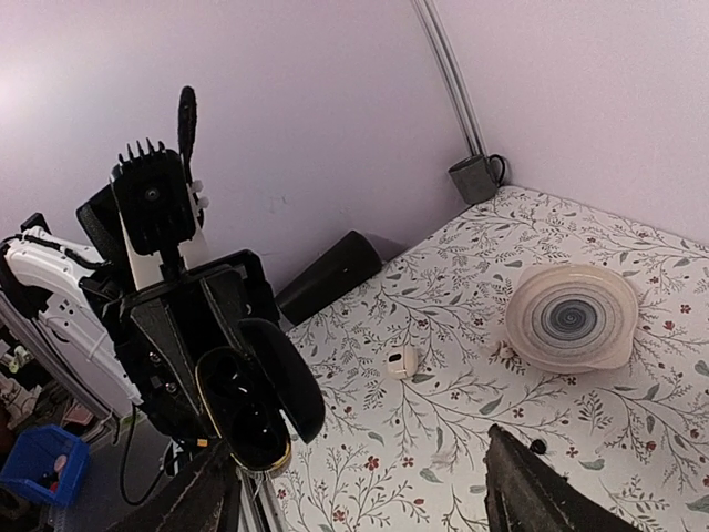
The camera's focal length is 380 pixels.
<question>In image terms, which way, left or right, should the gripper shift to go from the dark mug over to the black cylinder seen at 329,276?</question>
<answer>left</answer>
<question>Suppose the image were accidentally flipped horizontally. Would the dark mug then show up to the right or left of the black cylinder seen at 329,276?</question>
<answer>left</answer>
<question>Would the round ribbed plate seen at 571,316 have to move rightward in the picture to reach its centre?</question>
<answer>no</answer>
